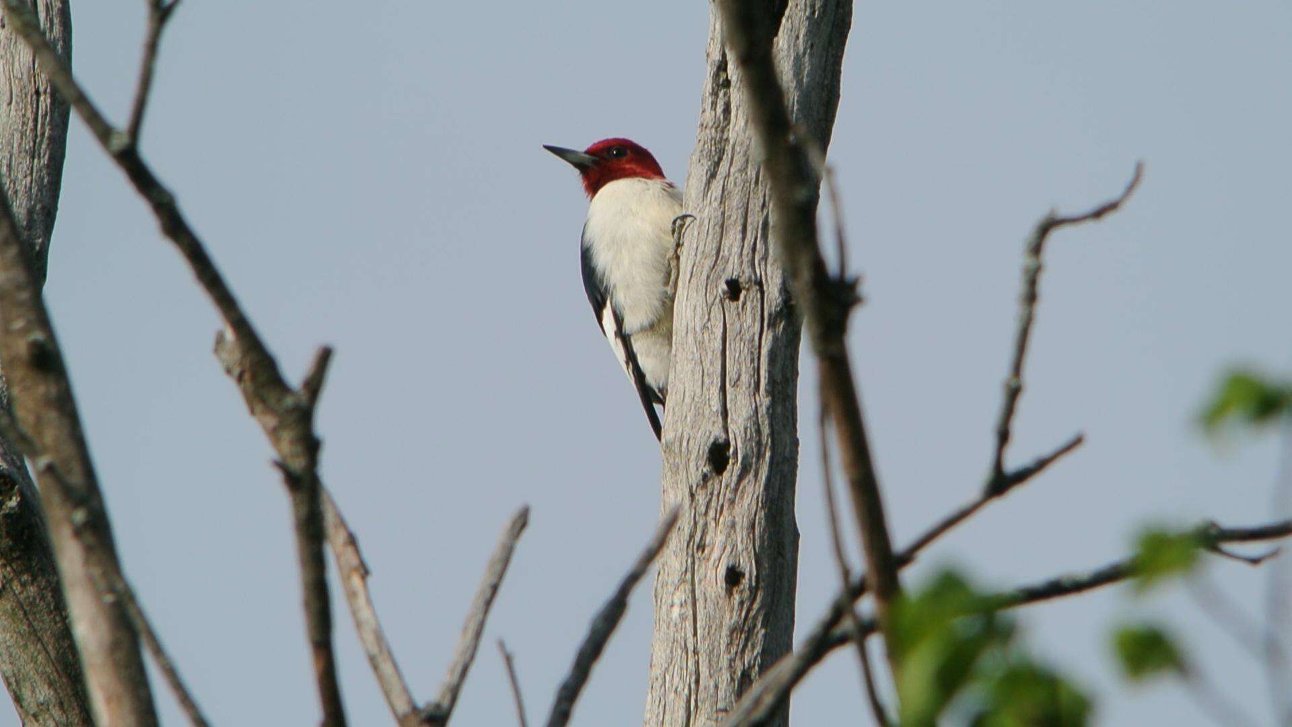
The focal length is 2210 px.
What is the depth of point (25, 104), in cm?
98.0
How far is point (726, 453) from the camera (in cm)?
95.5
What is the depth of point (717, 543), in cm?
94.2
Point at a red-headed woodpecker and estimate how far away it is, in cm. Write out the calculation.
Pixel: (630, 258)
Endpoints: (614, 139), (655, 436)
Size in pixels = √((655 - 614)² + (436 - 139)²) = 300 px
Real size ≈ 17.0 cm
Depth = focal length × real size / size in pixels = 2210 × 17.0 / 300 = 125.2 cm
